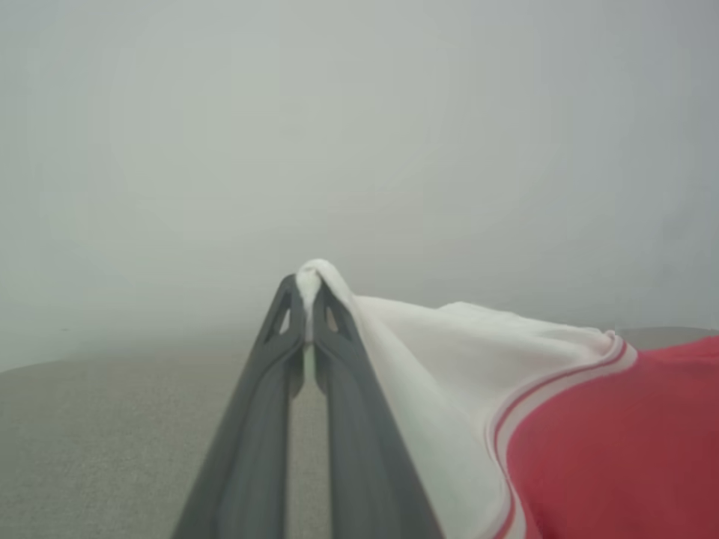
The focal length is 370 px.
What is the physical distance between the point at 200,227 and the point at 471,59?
470 millimetres

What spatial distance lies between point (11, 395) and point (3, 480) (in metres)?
0.129

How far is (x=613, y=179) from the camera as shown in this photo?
648 millimetres

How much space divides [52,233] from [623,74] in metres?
0.915

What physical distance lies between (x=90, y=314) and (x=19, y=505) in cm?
38.2

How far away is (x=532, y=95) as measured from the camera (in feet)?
1.853

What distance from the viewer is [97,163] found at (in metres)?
0.485

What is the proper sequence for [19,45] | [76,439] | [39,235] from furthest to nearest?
1. [39,235]
2. [19,45]
3. [76,439]

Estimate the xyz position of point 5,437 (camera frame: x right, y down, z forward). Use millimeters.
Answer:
(-339, 164, 317)

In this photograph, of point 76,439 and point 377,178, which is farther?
point 377,178

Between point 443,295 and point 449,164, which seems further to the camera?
point 443,295

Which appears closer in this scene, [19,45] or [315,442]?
[315,442]

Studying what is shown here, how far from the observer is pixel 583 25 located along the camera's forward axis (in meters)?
0.539

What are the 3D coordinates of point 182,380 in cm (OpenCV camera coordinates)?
(-20.7, 13.0, 41.7)

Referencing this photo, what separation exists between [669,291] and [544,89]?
513 millimetres

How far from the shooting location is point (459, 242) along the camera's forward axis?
2.103ft

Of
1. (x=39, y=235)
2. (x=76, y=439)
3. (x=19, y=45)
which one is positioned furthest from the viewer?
(x=39, y=235)

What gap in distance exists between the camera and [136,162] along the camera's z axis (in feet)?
1.618

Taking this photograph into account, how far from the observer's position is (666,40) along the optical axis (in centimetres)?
57.3

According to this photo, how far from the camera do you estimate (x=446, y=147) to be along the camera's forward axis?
22.46 inches

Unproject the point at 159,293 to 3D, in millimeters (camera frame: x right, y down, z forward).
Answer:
(-329, 40, 582)

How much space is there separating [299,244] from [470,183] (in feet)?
0.952

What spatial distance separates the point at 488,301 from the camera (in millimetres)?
704
